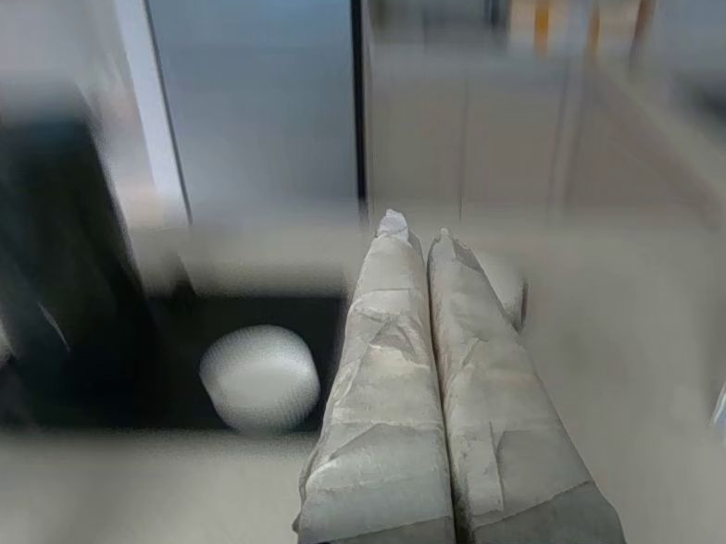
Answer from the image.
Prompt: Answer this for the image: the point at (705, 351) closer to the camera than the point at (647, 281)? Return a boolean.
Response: true

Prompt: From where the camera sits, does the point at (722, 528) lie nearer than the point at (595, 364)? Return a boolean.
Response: true

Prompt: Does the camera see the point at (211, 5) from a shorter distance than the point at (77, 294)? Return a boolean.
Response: false

